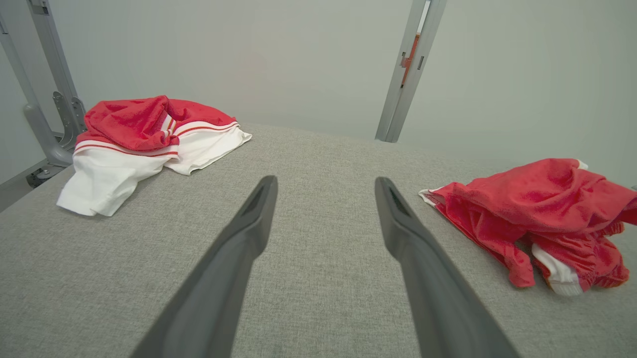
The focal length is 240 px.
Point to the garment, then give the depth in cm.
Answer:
(538, 199), 22.3 cm

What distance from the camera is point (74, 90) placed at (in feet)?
2.416

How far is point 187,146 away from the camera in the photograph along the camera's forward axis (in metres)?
0.340

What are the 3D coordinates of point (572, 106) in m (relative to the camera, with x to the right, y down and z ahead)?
(0.758, -0.193, 0.684)

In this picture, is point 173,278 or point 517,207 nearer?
point 173,278

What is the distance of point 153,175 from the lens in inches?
11.28

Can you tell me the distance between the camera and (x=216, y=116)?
0.405m

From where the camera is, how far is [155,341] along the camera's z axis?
4.9 cm

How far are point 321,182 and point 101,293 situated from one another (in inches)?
9.03

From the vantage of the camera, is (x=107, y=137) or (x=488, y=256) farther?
(x=107, y=137)

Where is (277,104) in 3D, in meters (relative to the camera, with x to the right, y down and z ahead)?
(-0.120, -0.201, 0.733)

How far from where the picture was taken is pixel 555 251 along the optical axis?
0.212 meters

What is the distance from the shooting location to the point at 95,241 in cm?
20.6

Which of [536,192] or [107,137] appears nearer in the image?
[536,192]

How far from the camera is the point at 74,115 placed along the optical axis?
731mm

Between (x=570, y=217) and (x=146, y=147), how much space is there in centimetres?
44.0

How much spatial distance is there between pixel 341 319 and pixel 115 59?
89.8 cm
